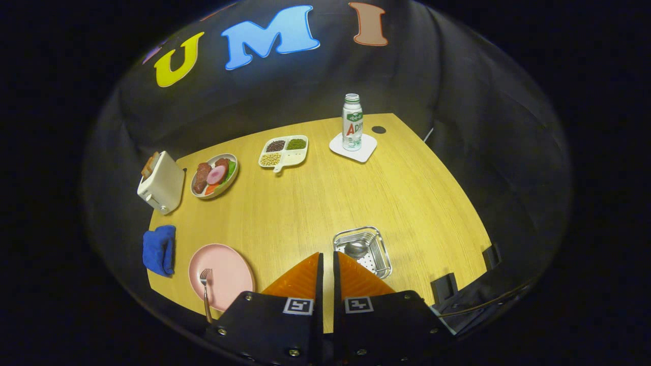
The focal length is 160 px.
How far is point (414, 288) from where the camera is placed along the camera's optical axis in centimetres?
23.3

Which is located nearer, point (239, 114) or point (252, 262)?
point (252, 262)

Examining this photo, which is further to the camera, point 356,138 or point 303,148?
point 303,148

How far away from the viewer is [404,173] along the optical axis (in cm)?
44.9

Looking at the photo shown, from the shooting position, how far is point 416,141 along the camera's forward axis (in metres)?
0.549

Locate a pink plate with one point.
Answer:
[224, 275]

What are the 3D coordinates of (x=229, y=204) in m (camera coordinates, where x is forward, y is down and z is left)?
(0.408, 0.063, 0.292)

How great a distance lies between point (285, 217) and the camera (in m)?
0.379

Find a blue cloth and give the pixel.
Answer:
[159,249]

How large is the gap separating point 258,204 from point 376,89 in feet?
2.109

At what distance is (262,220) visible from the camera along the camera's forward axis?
0.374 metres

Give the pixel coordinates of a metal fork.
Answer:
(205, 292)

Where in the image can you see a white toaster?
[162,182]

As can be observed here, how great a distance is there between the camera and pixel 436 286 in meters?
0.211

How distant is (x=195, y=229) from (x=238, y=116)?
493 millimetres

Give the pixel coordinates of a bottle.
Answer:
(352, 122)

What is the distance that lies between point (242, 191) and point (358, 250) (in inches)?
14.60

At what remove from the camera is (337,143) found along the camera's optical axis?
0.543m

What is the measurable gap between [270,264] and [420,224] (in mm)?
358

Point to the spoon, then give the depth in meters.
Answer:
[355, 249], 0.284 meters

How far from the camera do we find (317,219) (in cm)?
37.0

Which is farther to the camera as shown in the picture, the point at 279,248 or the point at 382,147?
the point at 382,147

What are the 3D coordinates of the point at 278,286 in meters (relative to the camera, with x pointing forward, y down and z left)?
(0.082, 0.074, 0.033)
